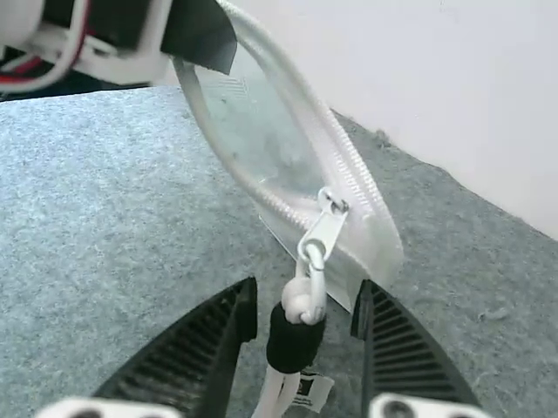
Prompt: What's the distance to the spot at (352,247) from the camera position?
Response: 15.9 cm

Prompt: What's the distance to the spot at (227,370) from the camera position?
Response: 10.1 cm

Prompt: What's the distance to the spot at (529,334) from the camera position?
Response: 30.2 cm

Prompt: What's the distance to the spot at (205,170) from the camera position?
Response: 40.5 cm

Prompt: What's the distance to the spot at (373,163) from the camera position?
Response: 46.5 cm

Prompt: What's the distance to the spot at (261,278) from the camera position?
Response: 30.7 cm

